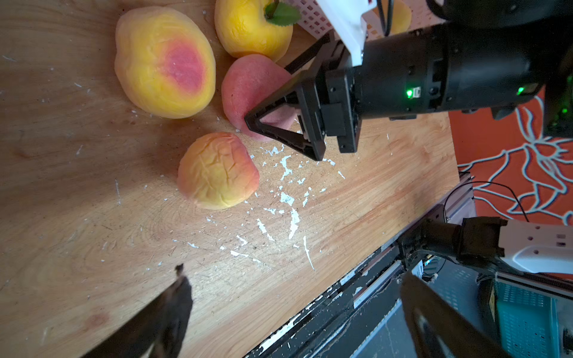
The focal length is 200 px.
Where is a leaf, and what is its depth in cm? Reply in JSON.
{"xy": [287, 15], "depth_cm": 19.3}
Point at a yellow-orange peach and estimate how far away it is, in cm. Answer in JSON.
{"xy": [218, 175], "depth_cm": 16.7}
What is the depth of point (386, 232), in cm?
38.4
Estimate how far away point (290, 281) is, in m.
0.27
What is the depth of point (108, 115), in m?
0.18
